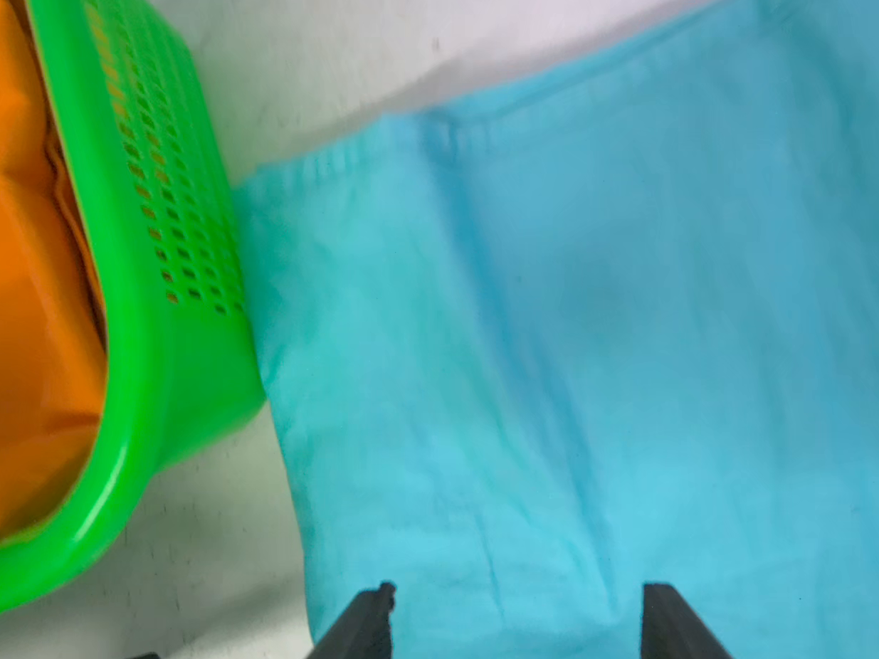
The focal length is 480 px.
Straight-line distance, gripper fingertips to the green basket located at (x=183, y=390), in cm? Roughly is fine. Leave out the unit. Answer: 14
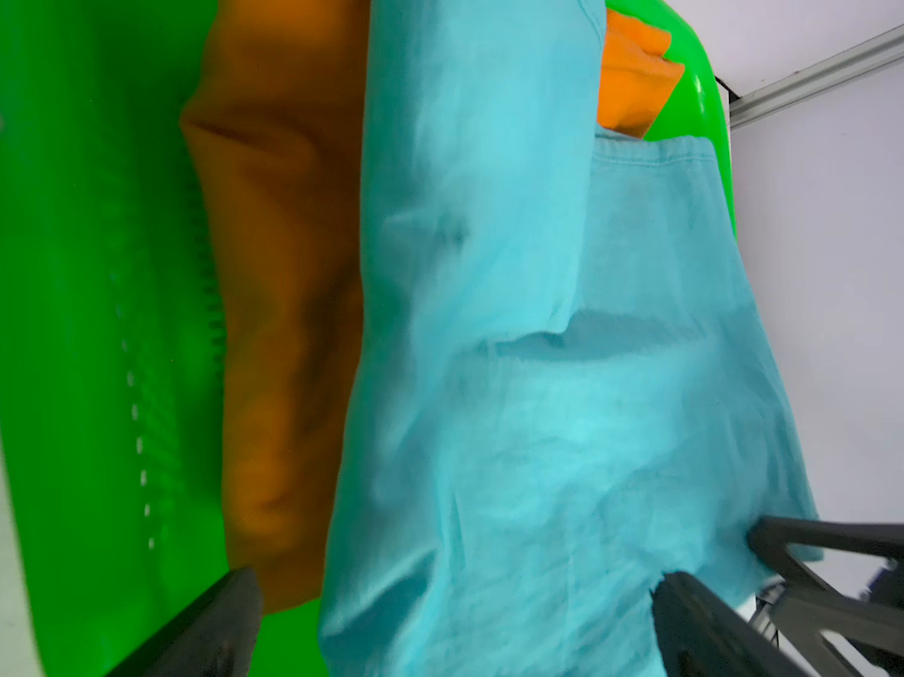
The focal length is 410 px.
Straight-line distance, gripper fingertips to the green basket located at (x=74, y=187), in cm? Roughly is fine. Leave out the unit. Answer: 12
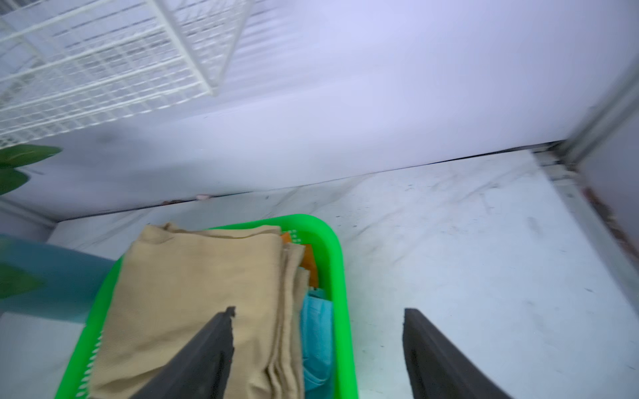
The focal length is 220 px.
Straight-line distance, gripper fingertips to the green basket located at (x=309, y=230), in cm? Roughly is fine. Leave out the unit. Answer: 23
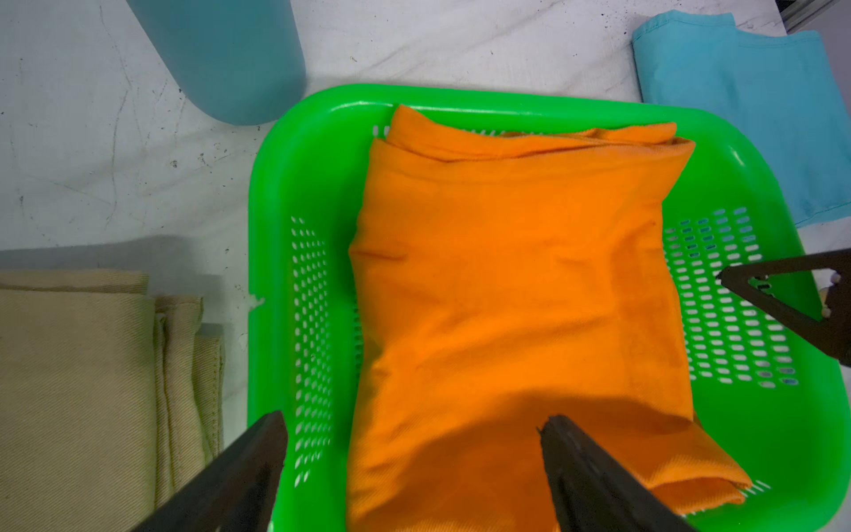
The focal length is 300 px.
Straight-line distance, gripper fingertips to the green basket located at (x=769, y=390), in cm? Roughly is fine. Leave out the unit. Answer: 29
